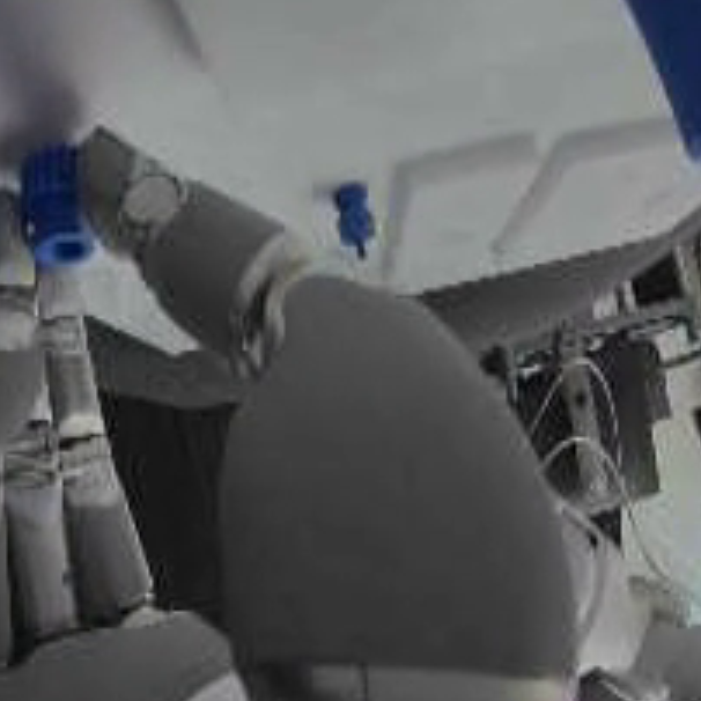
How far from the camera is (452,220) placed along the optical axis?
0.21 m

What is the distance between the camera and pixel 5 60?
0.235 ft

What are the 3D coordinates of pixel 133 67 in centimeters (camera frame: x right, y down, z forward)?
(-4.5, -5.2, 9.0)

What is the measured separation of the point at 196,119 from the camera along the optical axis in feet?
0.37

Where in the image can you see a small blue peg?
[50, 196]

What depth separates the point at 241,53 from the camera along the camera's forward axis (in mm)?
89

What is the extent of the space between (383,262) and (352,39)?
0.500 ft

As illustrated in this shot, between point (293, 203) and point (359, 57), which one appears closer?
point (359, 57)

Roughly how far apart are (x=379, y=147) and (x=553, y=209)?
0.371 feet

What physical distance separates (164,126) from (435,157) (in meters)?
0.10

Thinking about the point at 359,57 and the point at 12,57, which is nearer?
the point at 12,57

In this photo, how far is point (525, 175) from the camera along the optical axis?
0.18 meters

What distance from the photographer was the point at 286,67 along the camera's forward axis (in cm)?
10.0

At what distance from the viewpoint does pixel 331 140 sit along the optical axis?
0.14 meters

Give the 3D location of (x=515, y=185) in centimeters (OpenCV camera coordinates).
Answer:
(6.8, -5.1, 18.6)

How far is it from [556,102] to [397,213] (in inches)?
2.80

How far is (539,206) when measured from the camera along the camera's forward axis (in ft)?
0.69
